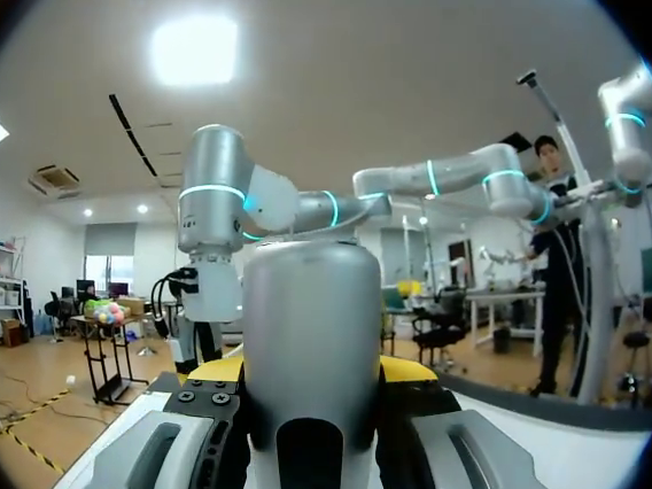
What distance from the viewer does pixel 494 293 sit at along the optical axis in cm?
271.5

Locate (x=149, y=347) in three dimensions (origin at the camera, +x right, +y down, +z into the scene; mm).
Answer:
(-2991, 1726, 3065)

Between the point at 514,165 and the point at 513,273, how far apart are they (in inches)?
139.85

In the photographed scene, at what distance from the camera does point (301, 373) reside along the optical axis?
6.7cm

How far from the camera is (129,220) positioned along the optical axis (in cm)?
395.8

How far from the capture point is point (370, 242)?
562.5 cm

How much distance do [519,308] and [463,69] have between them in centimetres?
319.2

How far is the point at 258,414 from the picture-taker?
68mm

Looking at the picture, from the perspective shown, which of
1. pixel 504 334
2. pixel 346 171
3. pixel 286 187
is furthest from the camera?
pixel 346 171

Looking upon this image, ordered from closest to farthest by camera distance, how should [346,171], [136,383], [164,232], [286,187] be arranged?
[286,187], [136,383], [346,171], [164,232]

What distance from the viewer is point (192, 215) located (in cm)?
27.8

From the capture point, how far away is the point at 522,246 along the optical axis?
9.735ft

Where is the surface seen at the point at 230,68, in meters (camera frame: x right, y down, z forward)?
(-0.709, -1.358, 1.389)

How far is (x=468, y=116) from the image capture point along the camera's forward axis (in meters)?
2.081

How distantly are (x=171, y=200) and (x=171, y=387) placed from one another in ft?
13.731

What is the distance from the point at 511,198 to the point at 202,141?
64.7 centimetres

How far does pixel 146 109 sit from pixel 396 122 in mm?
2583

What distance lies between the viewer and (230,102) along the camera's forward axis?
1.865 metres

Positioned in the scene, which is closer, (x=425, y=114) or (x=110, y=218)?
(x=425, y=114)

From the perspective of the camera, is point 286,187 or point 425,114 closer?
point 286,187

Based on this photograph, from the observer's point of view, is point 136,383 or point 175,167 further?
point 175,167

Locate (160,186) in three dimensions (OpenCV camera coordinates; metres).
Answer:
(-2.629, -0.959, 3.152)

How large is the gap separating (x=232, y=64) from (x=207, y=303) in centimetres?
198.1
